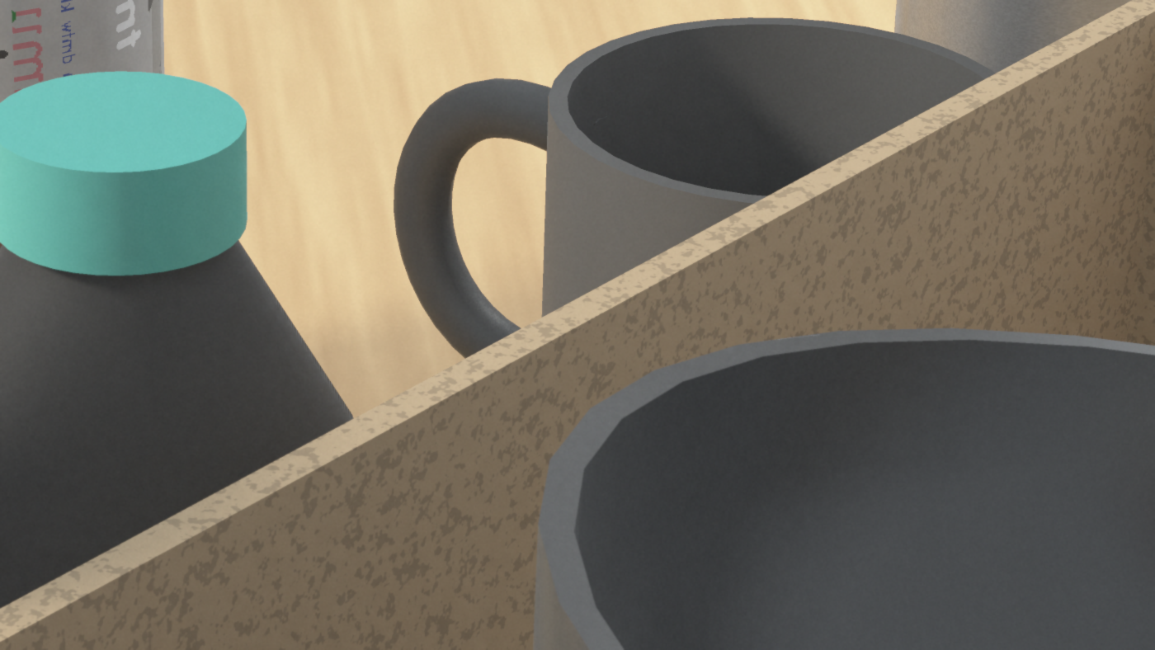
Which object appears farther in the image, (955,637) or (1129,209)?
(1129,209)

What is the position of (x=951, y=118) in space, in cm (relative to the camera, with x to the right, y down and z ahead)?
(4.9, -2.7, 51.2)

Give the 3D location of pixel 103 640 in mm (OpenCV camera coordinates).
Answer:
(-48, 32, 400)

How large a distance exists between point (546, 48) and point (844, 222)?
1.171 ft

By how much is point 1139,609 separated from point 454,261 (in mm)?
280

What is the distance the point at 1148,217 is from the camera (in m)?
0.566

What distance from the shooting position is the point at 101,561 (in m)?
0.401

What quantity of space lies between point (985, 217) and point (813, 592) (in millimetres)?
154

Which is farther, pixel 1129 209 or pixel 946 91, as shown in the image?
pixel 946 91

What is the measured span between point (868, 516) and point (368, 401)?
1.036ft

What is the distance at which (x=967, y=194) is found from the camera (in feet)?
1.708

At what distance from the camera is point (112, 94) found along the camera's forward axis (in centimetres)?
46.6

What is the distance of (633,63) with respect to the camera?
2.113 ft

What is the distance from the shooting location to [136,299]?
454 millimetres

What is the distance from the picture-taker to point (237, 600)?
1.365 feet

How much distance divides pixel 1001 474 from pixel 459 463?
0.072 meters

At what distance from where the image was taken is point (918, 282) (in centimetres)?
51.7

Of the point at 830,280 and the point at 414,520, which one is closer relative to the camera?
the point at 414,520

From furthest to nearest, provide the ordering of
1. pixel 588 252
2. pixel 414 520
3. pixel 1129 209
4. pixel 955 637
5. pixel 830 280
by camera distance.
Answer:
pixel 588 252 → pixel 1129 209 → pixel 830 280 → pixel 414 520 → pixel 955 637

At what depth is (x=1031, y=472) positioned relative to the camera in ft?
1.311

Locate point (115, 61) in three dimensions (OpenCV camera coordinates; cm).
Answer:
(-7.0, -4.0, 59.6)

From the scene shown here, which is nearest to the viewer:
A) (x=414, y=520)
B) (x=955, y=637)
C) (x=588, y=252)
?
(x=955, y=637)

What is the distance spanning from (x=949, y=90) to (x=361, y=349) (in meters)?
0.131
